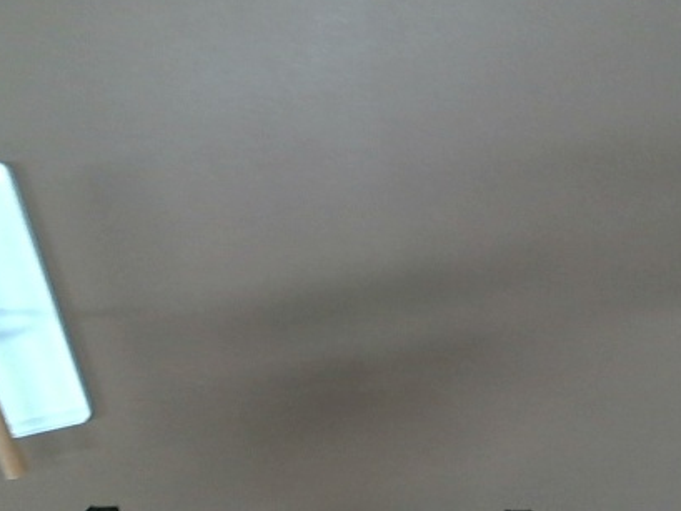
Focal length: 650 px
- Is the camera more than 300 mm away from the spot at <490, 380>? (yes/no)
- yes
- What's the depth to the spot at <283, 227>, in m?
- 0.561 m
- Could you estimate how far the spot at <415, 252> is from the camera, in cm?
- 56.5 cm
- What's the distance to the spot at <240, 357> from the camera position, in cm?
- 58.1 cm
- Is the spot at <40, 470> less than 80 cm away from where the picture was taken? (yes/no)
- yes
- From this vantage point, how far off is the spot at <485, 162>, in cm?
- 55.1 cm
